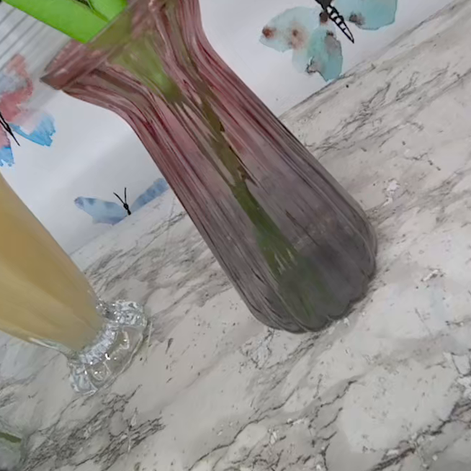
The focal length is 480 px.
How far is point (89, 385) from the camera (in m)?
0.434
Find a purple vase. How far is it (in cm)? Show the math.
Pixel: (284, 226)
Opposite edges: (118, 17), (364, 292)
Apparent size = √((364 - 118)² + (292 - 17)²) = 369 px
Physical size ≈ 20.3 cm
Distance from the camera = focal length × physical size / apparent size = 480 × 20.3 / 369 = 26.4 cm
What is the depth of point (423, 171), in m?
0.357
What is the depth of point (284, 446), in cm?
28.2
